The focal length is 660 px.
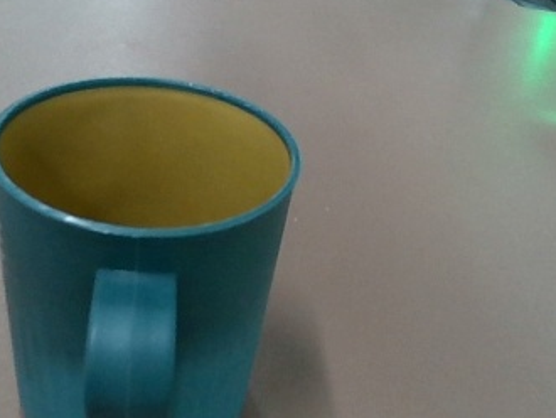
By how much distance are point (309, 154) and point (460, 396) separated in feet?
0.578

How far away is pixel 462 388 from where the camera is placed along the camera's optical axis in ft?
0.802

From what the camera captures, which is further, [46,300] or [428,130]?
[428,130]

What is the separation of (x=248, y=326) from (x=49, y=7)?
43.2 cm

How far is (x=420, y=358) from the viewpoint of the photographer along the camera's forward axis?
253 mm

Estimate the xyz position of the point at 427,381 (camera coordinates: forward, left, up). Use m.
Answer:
(0.244, -0.054, -0.063)

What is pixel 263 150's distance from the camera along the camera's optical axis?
0.616 feet

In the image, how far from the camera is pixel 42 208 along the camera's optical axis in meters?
0.137

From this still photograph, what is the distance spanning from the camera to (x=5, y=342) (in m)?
0.223

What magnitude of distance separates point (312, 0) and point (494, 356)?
0.466m

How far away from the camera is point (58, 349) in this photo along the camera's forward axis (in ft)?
0.518

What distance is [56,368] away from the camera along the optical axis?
16.2 cm

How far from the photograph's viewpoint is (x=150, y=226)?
21.7 cm

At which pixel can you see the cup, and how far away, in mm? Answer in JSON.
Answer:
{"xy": [144, 289], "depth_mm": 138}

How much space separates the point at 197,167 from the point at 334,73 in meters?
0.305

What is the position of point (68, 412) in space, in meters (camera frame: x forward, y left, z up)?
(0.170, 0.056, -0.054)

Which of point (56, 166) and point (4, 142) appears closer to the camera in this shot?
point (4, 142)

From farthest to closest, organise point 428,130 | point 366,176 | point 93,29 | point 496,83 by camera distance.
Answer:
1. point 496,83
2. point 93,29
3. point 428,130
4. point 366,176
